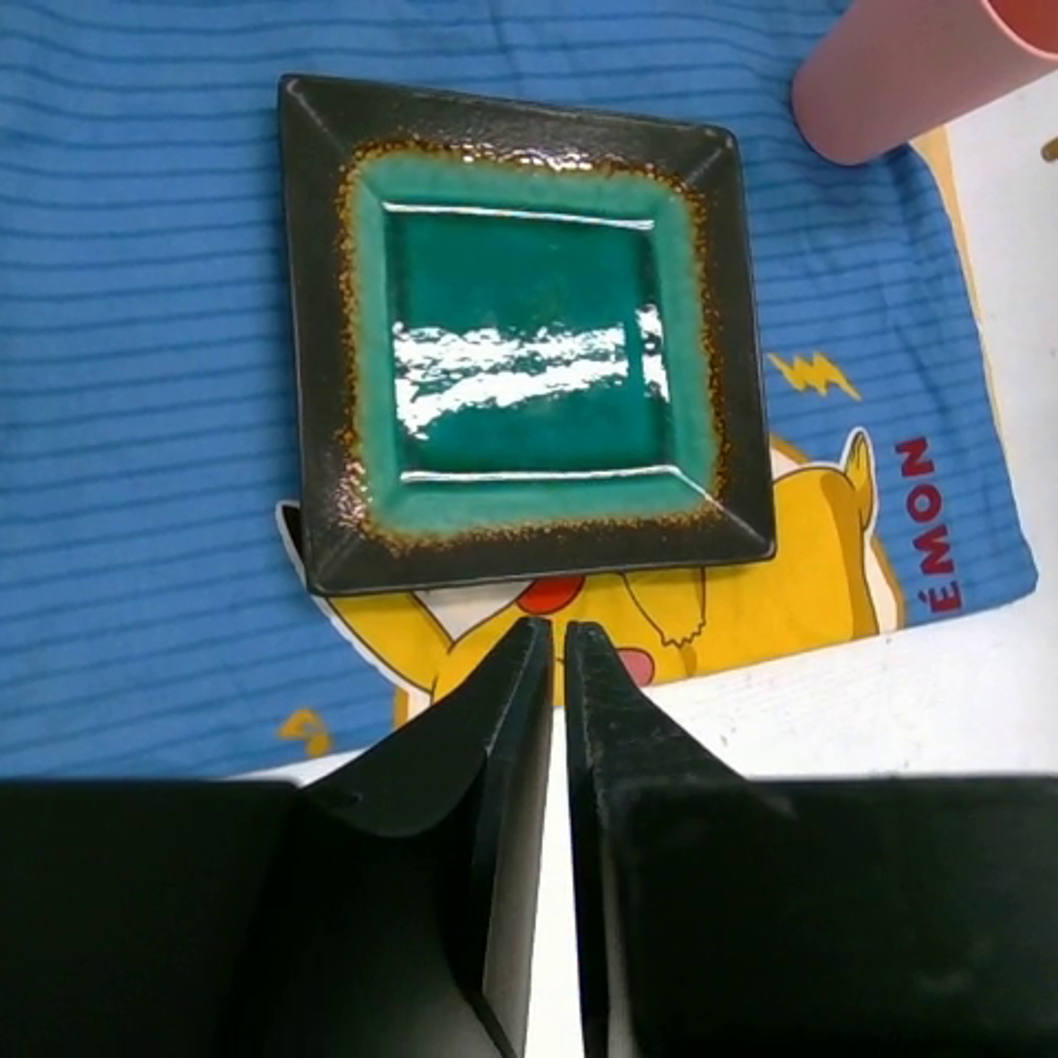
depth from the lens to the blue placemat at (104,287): 32.4 cm
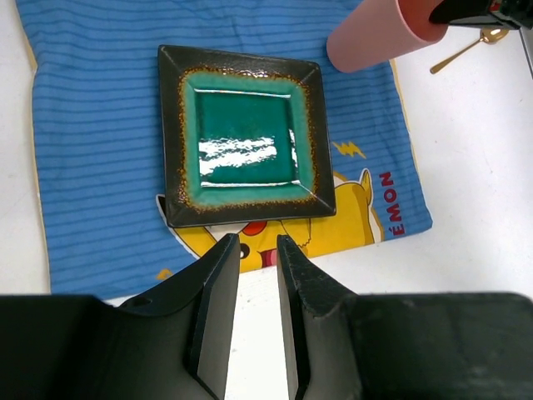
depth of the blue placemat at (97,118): 34.7 cm
